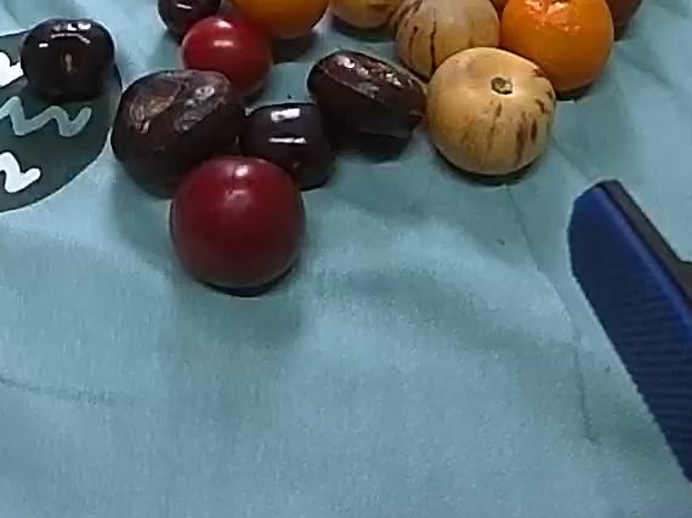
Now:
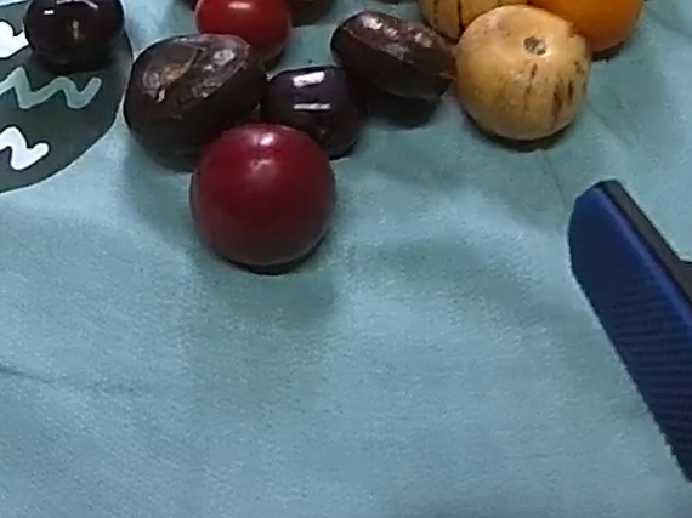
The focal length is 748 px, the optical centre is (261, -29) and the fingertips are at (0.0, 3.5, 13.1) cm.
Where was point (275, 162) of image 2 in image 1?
[249, 193]
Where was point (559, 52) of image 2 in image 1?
[524, 93]
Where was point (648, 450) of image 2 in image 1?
[599, 471]
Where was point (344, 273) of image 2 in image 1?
[312, 298]
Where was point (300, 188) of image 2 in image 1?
[273, 217]
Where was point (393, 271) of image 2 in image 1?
[359, 296]
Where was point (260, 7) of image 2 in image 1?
[242, 45]
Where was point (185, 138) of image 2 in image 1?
[167, 168]
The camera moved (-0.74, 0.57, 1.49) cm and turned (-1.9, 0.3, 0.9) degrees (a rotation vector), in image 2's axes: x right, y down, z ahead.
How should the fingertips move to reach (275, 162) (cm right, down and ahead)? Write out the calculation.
In image 1: (249, 193)
Lens distortion: small
With the camera's turn undone = (249, 193) rotated by (1.9, -0.3, -0.9) degrees = (248, 166)
Shift in x = 248 - 275 = -27 px
Pixels from centre = 248 - 261 = -13 px
Depth = (focal length × move right - pixels from centre × move ahead) / shift = (748 × (-0.74) - (-13) × 1.49) / (-27) = (-553.52 - (-19.37)) / (-27) = -534.15 / (-27) = 19.8 cm
Right of the camera = (x - centre x) × depth / focal length = (275 - 261) × 19.8 / 748 = 0.4 cm
Down from the camera = (y - centre y) × depth / focal length = (162 - (-29)) × 19.8 / 748 = 5.1 cm
Offset = (right, down, depth) - fingertips = (0.4, 5.1, 19.8) - (0.0, 3.5, 13.1) = (0.4, 1.6, 6.7) cm
Between the fingers? no
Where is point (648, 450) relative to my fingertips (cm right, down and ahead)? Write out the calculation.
In image 1: (599, 471)
Lens distortion: too large to triangulate
Depth by eye ≈ 14.7 cm
Right of the camera ≈ 10.2 cm
Down from the camera ≈ 12.6 cm
Offset = (right, down, depth) - fingertips = (10.2, 12.6, 14.7) - (0.0, 3.5, 13.1) = (10.2, 9.1, 1.6) cm
Between the fingers? no
